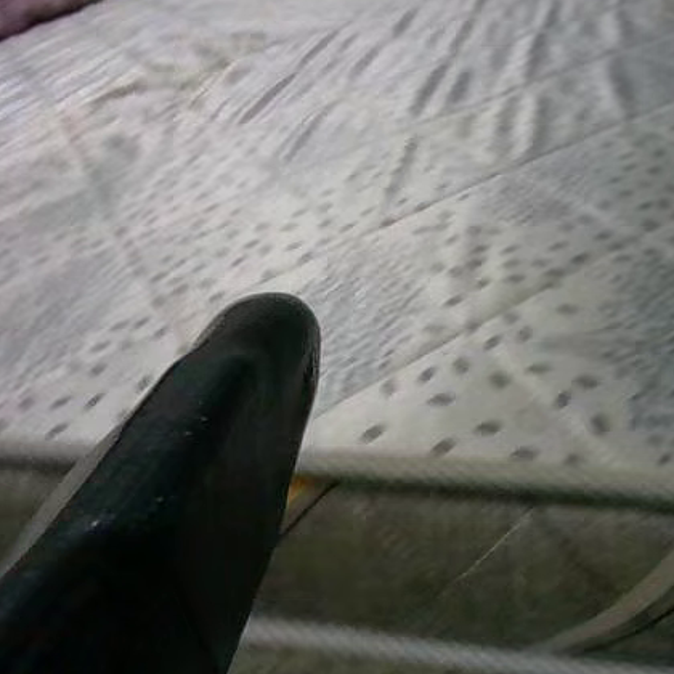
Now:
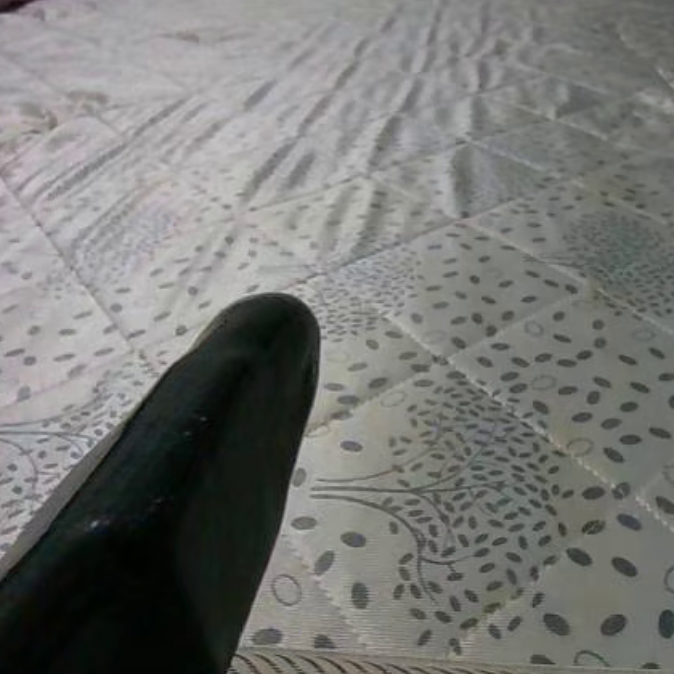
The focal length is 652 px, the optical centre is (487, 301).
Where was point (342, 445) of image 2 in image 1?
[558, 309]
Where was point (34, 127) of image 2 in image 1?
[210, 66]
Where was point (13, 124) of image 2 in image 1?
[192, 65]
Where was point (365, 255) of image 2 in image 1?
[540, 155]
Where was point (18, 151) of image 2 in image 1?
[202, 87]
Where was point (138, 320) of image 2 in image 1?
[347, 215]
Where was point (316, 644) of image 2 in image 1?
[569, 460]
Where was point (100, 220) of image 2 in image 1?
[291, 137]
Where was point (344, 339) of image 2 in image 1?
[539, 224]
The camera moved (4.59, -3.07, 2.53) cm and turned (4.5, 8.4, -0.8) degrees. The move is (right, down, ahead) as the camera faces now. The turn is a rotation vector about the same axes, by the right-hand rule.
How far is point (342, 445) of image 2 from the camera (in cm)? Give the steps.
In image 1: (558, 309)
Lens distortion: small
With the camera's turn undone = (558, 309) rotated by (-4.5, -8.4, 0.8) degrees = (462, 361)
Parallax in x = 462 - 342 = 120 px
Pixels from centre = 462 - 487 = -25 px
Depth = (focal length · move right - pixels from centre · move ahead) / parallax = (652 · 4.59 - (-25) · 2.53) / 120 = (2992.68 - (-63.25)) / 120 = 3055.93 / 120 = 25.5 cm
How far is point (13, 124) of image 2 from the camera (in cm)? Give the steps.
In image 1: (192, 65)
Lens distortion: small
With the camera's turn undone = (192, 65) rotated by (-4.5, -8.4, 0.8) degrees = (81, 100)
Parallax in x = 81 - 13 = 68 px
Pixels from centre = 81 - 487 = -406 px
Depth = (focal length · move right - pixels from centre · move ahead) / parallax = (652 · 4.59 - (-406) · 2.53) / 68 = (2992.68 - (-1027.18)) / 68 = 4019.86 / 68 = 59.1 cm
